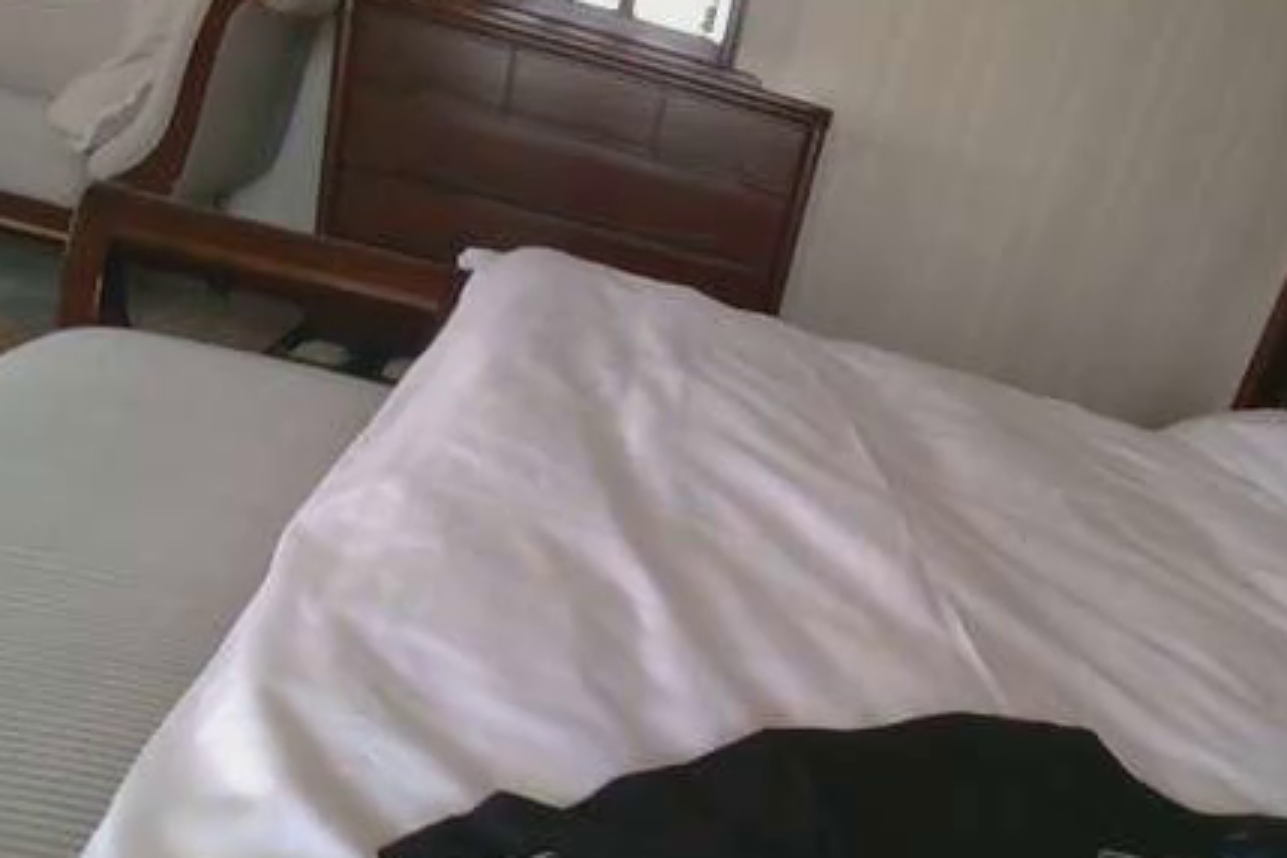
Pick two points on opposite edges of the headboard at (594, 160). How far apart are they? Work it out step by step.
Physical size ~ 113.5 cm
Opposite edges: (331, 101), (802, 207)
Size in pixels = sqrt((802 - 331)**2 + (207 - 101)**2) = 483 px
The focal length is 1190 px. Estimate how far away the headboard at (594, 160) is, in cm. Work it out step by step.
Depth = focal length * physical size / size in pixels = 1190 * 113.5 / 483 = 279.6 cm
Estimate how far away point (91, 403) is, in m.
1.164
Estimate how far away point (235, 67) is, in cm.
253.3
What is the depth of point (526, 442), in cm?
87.7
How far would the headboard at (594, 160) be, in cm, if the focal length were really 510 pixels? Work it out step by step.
Depth = focal length * physical size / size in pixels = 510 * 113.5 / 483 = 119.8 cm
